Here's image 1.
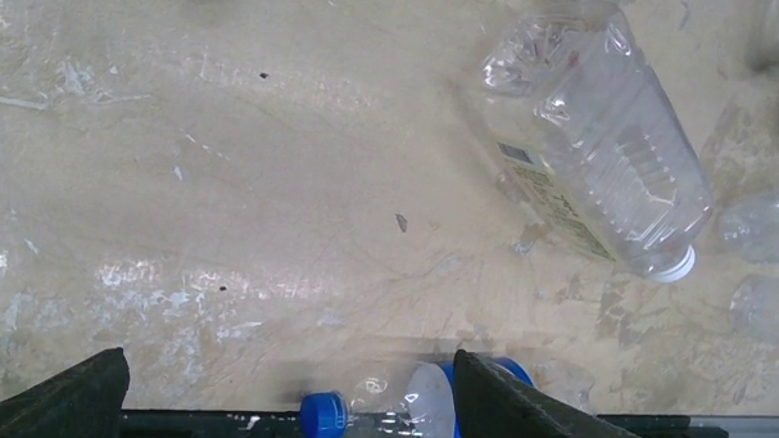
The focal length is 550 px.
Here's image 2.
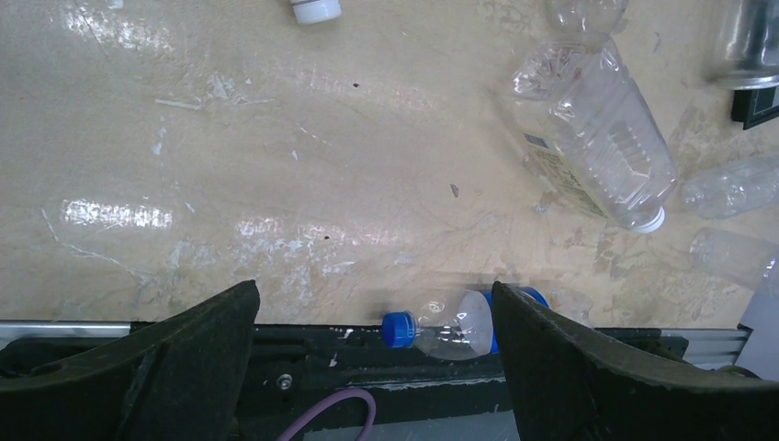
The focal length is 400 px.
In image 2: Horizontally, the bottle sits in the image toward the right.
